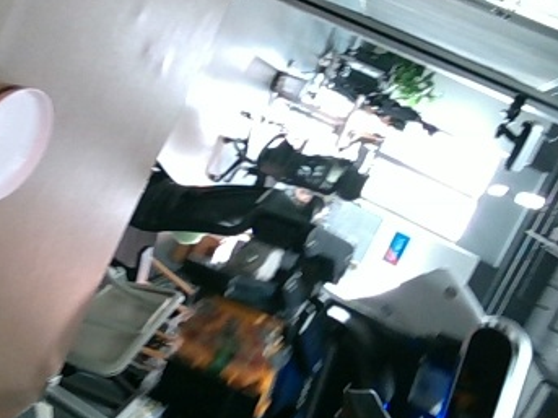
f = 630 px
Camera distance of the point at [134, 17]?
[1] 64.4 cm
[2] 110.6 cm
2
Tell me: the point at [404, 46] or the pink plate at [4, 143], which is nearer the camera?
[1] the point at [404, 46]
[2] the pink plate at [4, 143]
2
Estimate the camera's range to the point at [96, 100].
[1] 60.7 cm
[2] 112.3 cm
2
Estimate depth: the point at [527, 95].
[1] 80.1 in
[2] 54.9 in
2
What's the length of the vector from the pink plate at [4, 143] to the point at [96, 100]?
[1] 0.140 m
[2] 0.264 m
2
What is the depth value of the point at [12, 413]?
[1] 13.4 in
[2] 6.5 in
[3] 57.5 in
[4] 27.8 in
3
